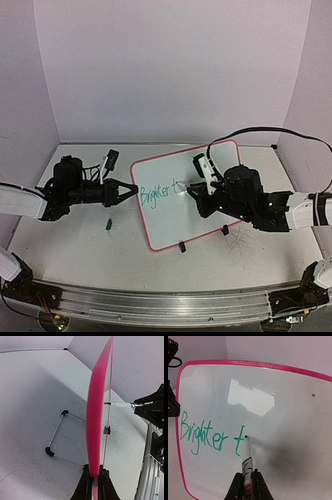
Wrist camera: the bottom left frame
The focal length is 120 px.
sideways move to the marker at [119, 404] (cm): right by 3.6
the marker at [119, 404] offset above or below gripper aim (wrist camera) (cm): up by 1.0
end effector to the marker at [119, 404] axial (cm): 12.0
